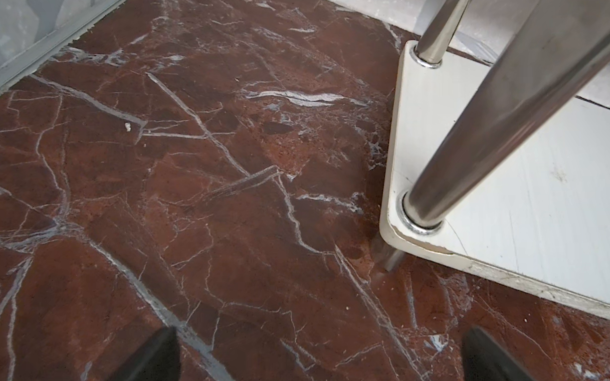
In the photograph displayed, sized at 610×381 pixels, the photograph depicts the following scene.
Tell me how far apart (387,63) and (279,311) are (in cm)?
29.2

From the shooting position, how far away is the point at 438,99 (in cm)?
26.3

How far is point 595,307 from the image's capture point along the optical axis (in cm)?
20.3

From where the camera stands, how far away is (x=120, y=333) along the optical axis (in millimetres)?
208

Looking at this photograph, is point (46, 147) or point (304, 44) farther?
point (304, 44)

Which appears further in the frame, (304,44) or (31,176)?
(304,44)

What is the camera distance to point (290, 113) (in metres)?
0.32

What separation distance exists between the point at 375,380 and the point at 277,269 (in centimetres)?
8.9

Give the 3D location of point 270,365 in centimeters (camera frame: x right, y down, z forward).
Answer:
(-2.0, 9.7, 21.2)

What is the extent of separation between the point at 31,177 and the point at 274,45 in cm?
24.4

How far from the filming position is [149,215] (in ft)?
0.80

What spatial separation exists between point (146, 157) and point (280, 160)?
0.10 meters

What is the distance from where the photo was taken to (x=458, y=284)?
25.9cm

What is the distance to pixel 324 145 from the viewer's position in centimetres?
30.5

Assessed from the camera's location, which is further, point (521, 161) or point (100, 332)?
point (521, 161)

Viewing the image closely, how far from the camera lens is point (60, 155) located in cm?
25.6

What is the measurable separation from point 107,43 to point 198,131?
5.28 inches

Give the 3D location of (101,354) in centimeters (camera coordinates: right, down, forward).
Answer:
(-11.2, 8.4, 20.2)

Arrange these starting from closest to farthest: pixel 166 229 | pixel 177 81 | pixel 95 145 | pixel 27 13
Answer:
pixel 166 229 < pixel 95 145 < pixel 177 81 < pixel 27 13

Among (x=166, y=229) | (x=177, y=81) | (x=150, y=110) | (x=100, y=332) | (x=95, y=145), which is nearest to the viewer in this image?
(x=100, y=332)

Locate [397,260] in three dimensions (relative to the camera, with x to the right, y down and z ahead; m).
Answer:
(0.069, 0.047, 0.250)

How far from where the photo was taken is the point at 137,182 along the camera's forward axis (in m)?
0.26

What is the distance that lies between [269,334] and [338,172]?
13.2 cm
